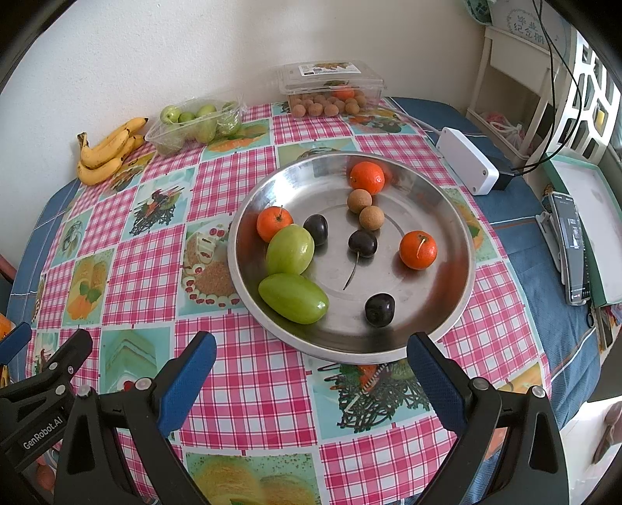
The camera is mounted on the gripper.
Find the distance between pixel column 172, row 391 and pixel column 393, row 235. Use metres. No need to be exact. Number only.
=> 0.24
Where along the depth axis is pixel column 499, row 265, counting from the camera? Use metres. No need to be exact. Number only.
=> 0.21
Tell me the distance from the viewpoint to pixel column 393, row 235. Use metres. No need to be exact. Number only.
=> 0.24
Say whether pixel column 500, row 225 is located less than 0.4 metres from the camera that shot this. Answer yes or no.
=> yes
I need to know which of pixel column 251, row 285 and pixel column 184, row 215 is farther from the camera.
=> pixel column 184, row 215
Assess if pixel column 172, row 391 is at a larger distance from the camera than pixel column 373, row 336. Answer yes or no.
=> no
